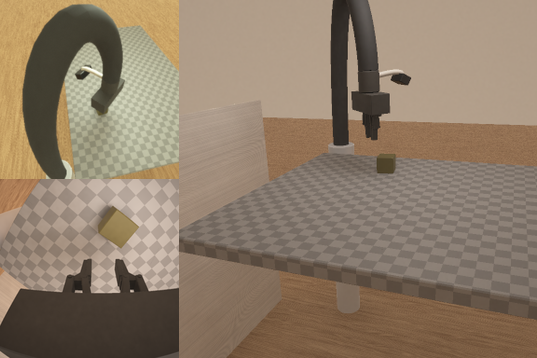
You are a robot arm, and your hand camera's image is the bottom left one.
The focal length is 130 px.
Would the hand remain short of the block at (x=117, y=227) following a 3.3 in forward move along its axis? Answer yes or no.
no
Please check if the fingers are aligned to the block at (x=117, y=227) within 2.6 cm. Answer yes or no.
no
